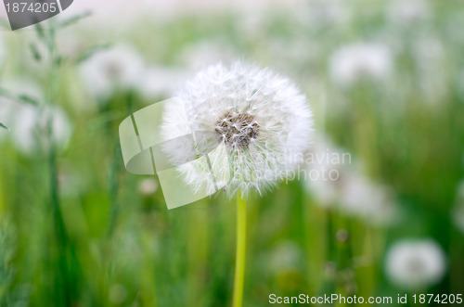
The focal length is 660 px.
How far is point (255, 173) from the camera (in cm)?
20.5
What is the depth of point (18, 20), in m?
0.23
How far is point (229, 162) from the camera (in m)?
0.21
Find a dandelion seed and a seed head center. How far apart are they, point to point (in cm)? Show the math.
Dandelion seed: pixel (242, 125), depth ≈ 21.3 cm
Seed head center: pixel (238, 129), depth ≈ 21.0 cm
Difference across the image ≈ 0.2 cm
Depth difference = 21.3 - 21.0 = 0.3 cm
Distance = √(difference across the image² + depth difference²) = √(0.2² + 0.3²) = 0.4 cm
